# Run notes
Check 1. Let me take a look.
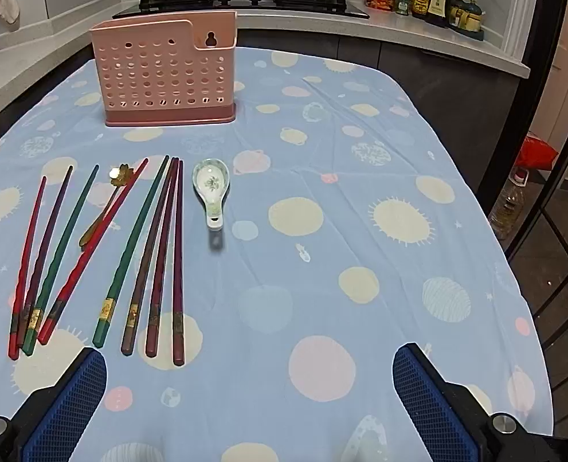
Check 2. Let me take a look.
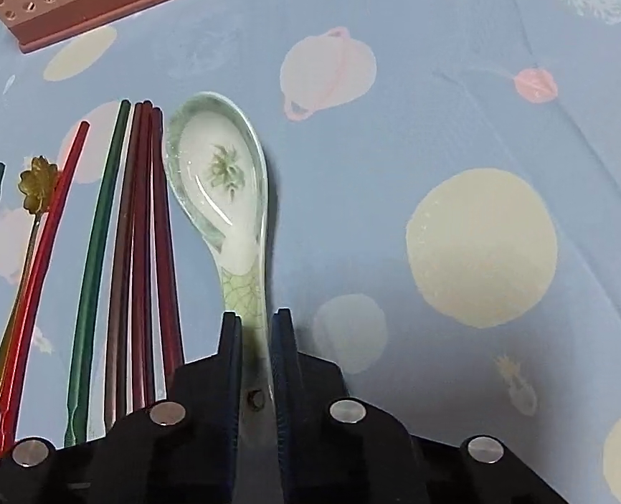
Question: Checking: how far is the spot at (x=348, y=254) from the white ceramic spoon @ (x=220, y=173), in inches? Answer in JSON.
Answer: {"value_in": 2.1}

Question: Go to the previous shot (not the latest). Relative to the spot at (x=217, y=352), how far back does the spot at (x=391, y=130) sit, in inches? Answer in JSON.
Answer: {"value_in": 10.2}

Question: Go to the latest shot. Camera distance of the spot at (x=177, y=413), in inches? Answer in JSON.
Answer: {"value_in": 3.1}

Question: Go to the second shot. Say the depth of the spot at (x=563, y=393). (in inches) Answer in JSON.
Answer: {"value_in": 4.5}

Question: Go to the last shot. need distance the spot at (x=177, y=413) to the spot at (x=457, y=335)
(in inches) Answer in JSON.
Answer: {"value_in": 3.4}

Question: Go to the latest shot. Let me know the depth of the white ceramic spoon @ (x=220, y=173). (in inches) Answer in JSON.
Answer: {"value_in": 6.0}

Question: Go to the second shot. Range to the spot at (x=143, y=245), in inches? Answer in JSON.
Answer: {"value_in": 6.2}

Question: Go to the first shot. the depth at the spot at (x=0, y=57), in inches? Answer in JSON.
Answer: {"value_in": 25.5}

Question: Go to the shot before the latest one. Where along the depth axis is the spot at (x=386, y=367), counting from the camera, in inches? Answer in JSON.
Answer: {"value_in": 8.9}

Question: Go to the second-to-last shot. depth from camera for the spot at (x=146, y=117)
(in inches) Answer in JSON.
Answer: {"value_in": 17.2}

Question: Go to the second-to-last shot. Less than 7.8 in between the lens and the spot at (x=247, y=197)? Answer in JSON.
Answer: {"value": false}

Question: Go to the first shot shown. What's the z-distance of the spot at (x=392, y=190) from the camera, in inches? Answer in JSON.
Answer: {"value_in": 14.8}

